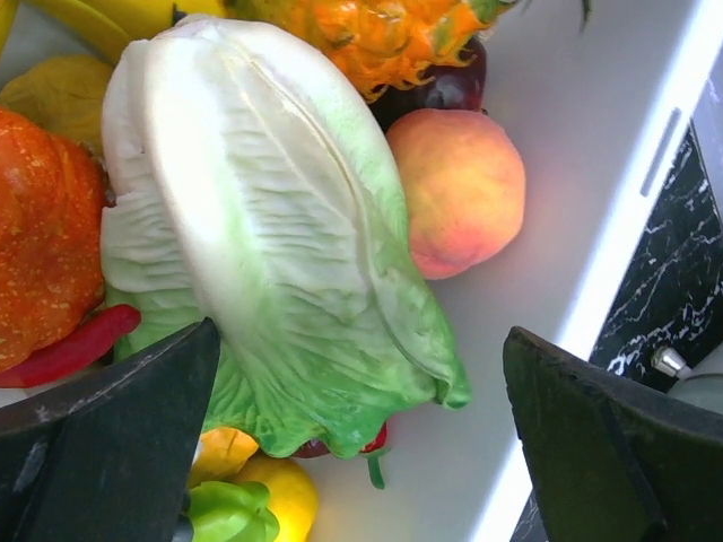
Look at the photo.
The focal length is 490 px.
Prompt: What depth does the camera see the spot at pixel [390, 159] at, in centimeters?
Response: Approx. 16.4 centimeters.

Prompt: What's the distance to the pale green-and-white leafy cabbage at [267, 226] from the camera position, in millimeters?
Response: Approx. 142 millimeters.

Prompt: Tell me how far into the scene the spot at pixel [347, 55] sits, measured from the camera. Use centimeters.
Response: Approx. 17.9 centimeters.

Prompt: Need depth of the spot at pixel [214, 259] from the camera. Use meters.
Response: Approx. 0.138 meters.

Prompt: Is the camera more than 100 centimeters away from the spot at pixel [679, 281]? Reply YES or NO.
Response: NO.

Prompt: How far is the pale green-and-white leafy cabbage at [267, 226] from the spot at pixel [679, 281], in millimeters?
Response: Approx. 457 millimeters.

